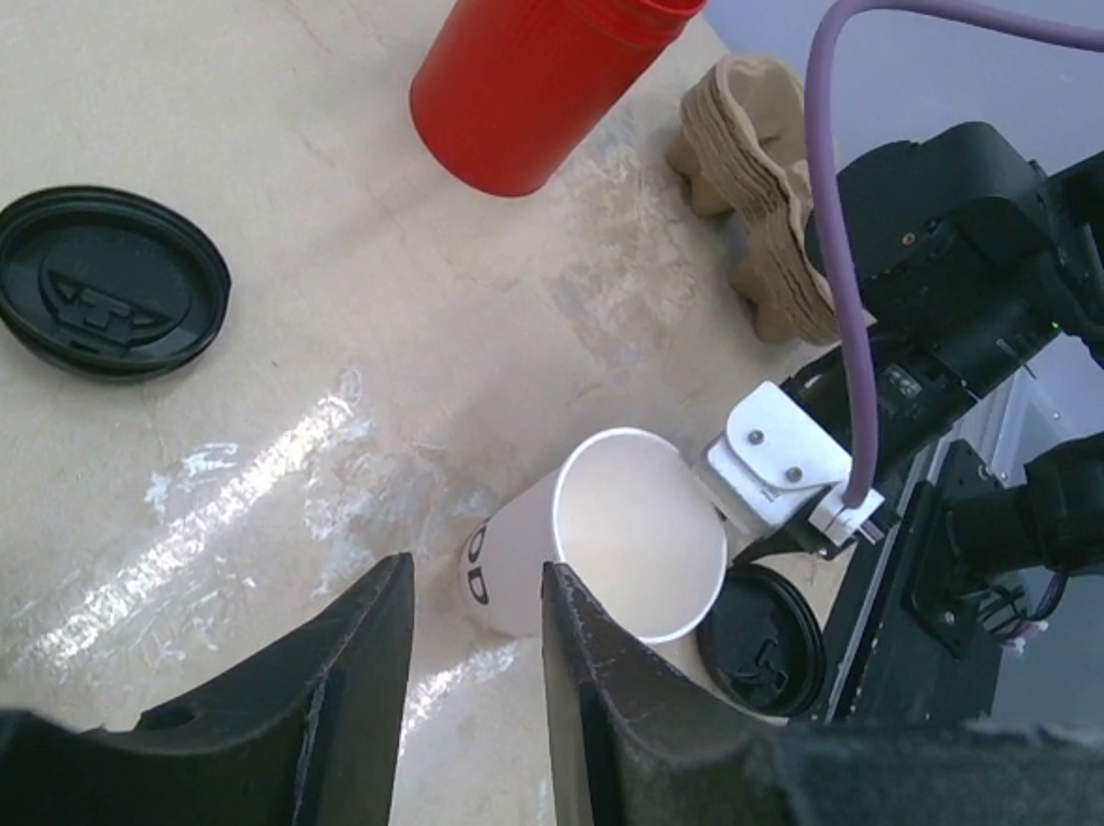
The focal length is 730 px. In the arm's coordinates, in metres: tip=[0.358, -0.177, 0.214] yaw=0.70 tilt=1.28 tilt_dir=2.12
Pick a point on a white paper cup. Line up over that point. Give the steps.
White paper cup: at (623, 514)
Spot straight below the gripper: (278, 672)
Gap right in the image ≈ 0.142 m
Gap up in the image ≈ 0.075 m
Image right, in the arm's axes = (cos(yaw), sin(yaw)) = (cos(0.70), sin(0.70)) = (0.765, 0.644)
Image up, in the arm's axes = (-sin(yaw), cos(yaw)) = (-0.644, 0.765)
Move = gap right × image right + gap up × image up = 0.142 × (0.765, 0.644) + 0.075 × (-0.644, 0.765) = (0.060, 0.149) m
Target = tip + move = (0.358, -0.177) + (0.060, 0.149) = (0.418, -0.028) m
Length of the move = √(0.060² + 0.149²) = 0.161 m
Lined up before the move (within 0.02 m)? 0.161 ≥ 0.02, so no
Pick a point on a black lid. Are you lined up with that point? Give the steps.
Black lid: at (105, 281)
Spot straight below the gripper: (278, 672)
Gap right in the image ≈ -0.096 m
Gap up in the image ≈ 0.157 m
Image right, in the arm's axes = (cos(yaw), sin(yaw)) = (cos(0.70), sin(0.70)) = (0.765, 0.644)
Image up, in the arm's axes = (-sin(yaw), cos(yaw)) = (-0.644, 0.765)
Move = gap right × image right + gap up × image up = -0.096 × (0.765, 0.644) + 0.157 × (-0.644, 0.765) = (-0.175, 0.058) m
Target = tip + move = (0.358, -0.177) + (-0.175, 0.058) = (0.183, -0.119) m
Length of the move = √((-0.175)² + 0.058²) = 0.184 m
Lined up (within 0.02 m)? 0.184 ≥ 0.02, so no
